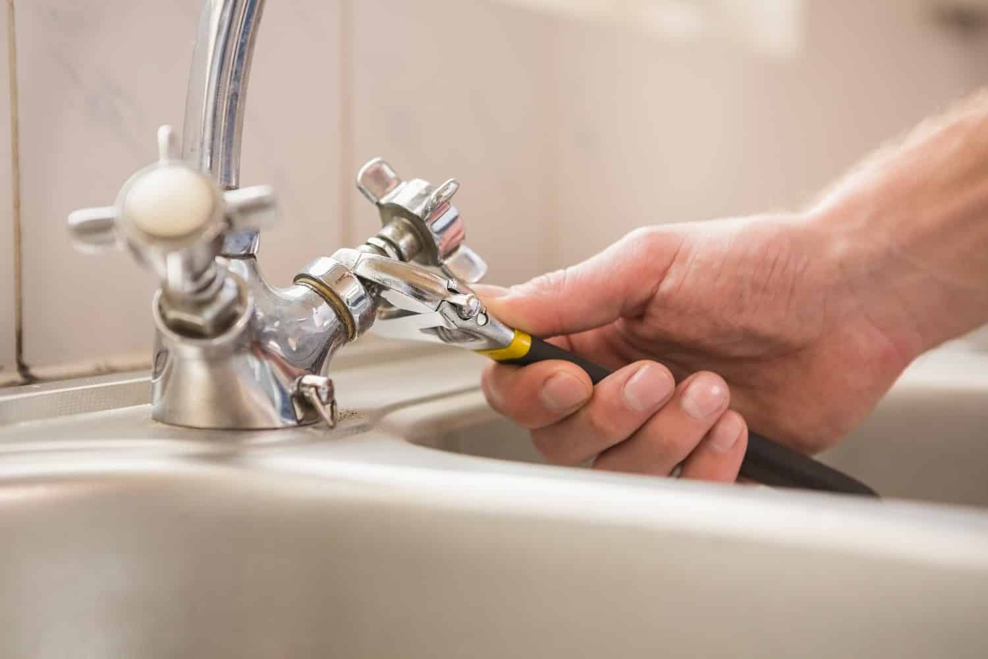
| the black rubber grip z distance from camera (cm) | 54 |
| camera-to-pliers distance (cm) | 48 |
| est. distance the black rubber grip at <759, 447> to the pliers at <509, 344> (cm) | 12 |
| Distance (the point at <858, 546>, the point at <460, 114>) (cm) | 44 |
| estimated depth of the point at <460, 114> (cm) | 73 |
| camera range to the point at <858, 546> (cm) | 33 |
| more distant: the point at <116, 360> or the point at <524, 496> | point at <116, 360> |
